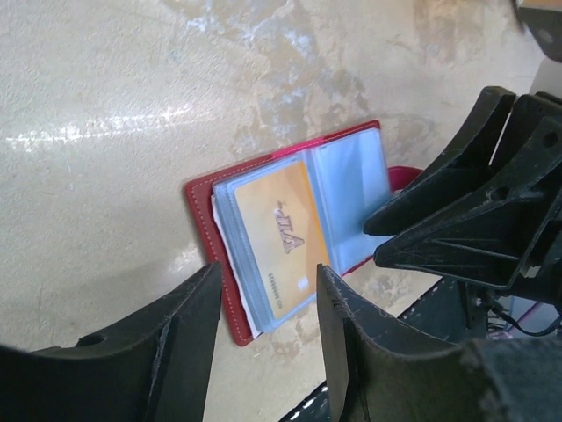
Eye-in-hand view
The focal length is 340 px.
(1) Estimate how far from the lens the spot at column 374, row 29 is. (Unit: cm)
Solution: 26.1cm
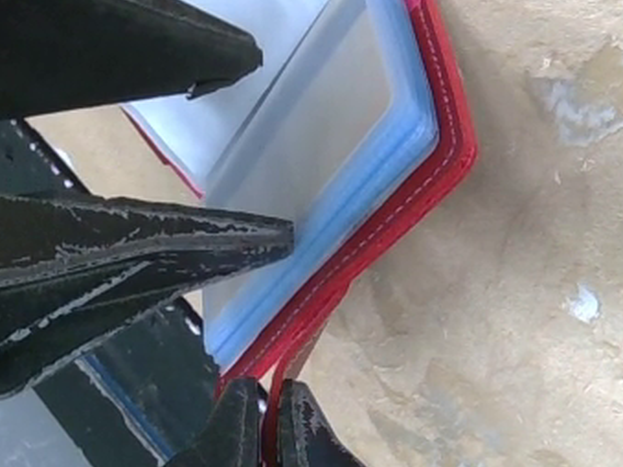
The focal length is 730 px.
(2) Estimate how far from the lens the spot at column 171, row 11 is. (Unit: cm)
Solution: 16.1cm
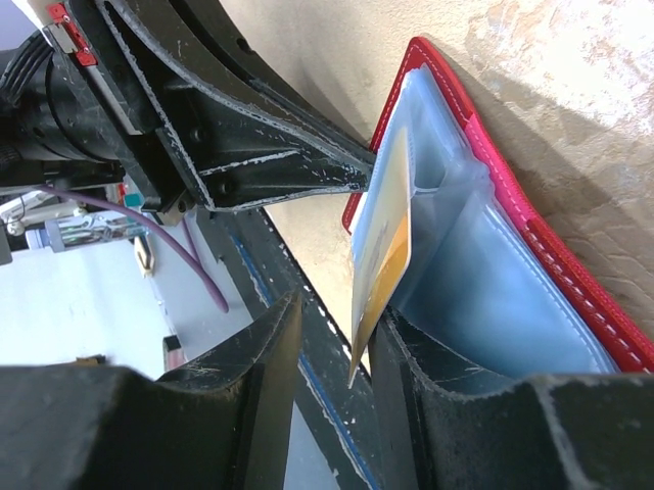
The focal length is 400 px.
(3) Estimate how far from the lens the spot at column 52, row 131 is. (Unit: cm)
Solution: 18.5cm
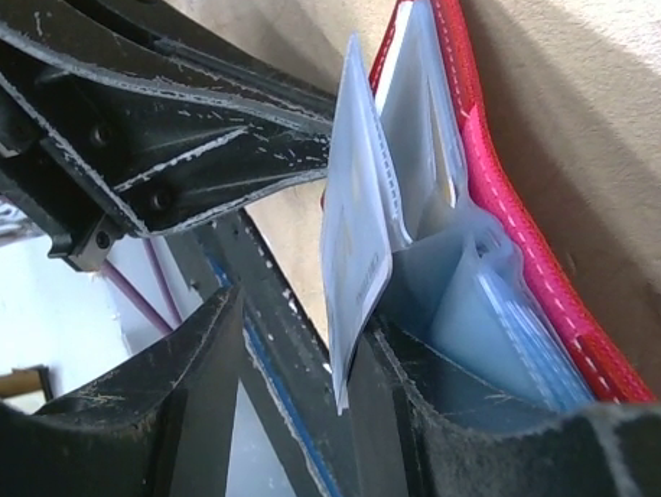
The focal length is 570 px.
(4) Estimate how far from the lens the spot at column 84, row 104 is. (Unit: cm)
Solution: 16.2cm
